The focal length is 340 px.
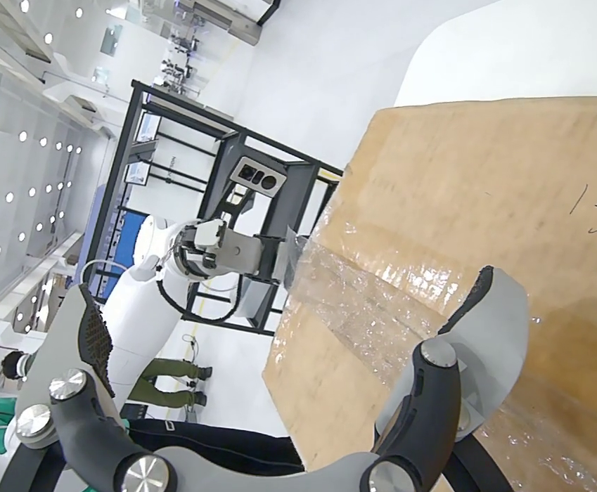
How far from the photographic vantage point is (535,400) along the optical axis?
0.117 m

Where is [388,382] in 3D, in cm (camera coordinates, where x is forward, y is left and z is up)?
(17.7, -4.5, -7.3)

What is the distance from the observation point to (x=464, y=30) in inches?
16.43

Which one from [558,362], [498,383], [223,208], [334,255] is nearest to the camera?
[498,383]

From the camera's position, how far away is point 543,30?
1.058ft

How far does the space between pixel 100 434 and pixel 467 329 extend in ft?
0.269

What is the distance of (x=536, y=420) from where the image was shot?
0.115 meters

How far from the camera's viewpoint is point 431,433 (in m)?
0.063

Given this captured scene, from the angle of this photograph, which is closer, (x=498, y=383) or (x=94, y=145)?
(x=498, y=383)

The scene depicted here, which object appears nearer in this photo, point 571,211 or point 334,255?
point 571,211

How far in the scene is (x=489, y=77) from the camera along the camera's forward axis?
14.39 inches

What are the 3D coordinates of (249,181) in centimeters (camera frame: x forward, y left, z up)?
(38.0, 6.1, 7.1)

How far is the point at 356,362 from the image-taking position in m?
0.203

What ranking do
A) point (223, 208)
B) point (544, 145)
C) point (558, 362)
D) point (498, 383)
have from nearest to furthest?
1. point (498, 383)
2. point (558, 362)
3. point (544, 145)
4. point (223, 208)

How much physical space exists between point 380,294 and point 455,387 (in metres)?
0.132

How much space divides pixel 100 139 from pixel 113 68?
3.670ft

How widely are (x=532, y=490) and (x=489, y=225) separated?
10.1cm

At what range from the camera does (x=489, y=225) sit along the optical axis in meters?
0.152

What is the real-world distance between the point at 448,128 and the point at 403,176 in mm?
36

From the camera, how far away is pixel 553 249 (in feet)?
0.415

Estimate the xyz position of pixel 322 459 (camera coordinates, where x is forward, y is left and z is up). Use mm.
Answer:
(203, -13, -133)

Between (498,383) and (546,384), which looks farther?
(546,384)

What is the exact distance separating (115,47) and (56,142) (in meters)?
1.759
